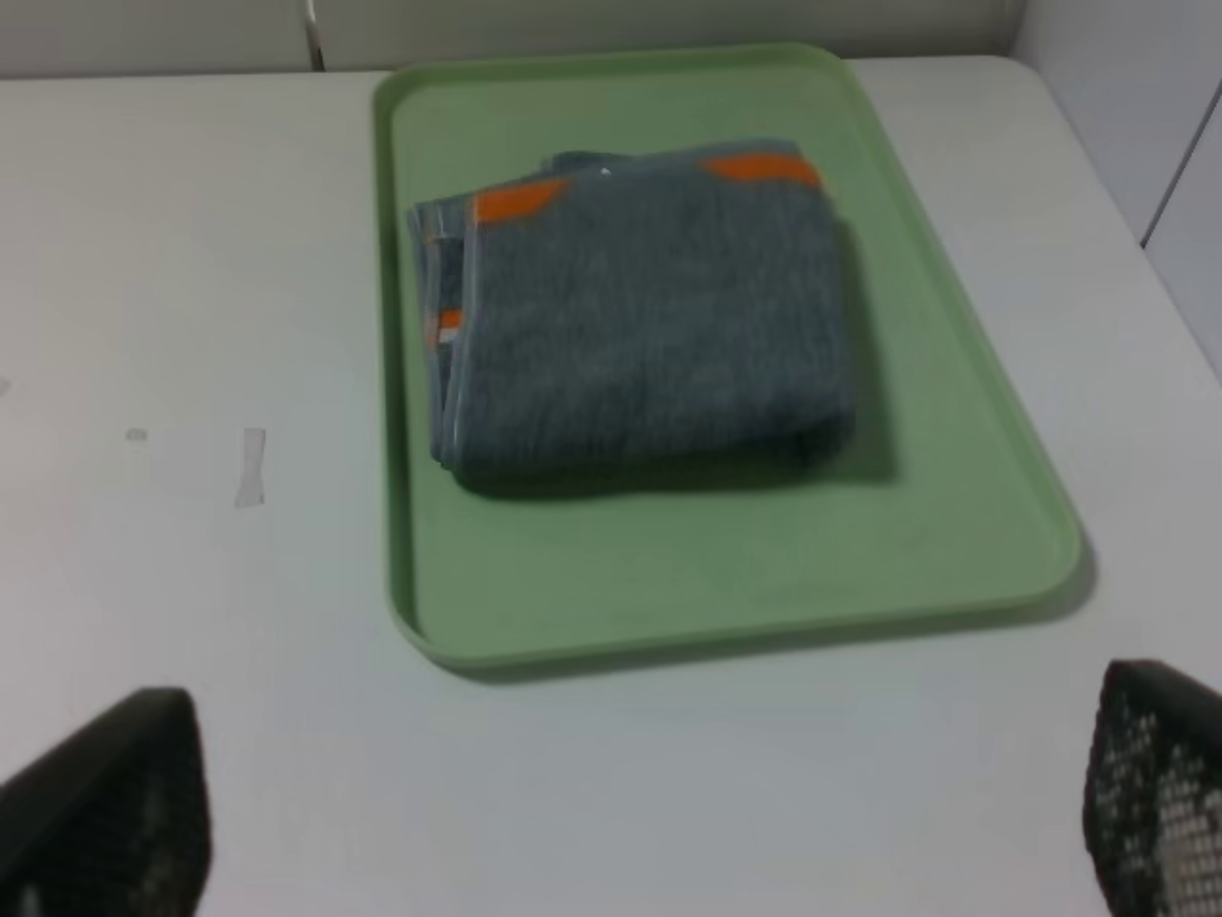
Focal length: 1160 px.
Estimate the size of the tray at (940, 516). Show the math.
Actual span ≈ 25.4 cm
Edge pixels: (385, 370), (979, 332)
Span in the image = √((979 - 385)² + (370 - 332)²) = 595 px
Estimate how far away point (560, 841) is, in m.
0.369
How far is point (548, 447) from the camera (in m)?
0.439
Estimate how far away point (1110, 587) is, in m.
0.432
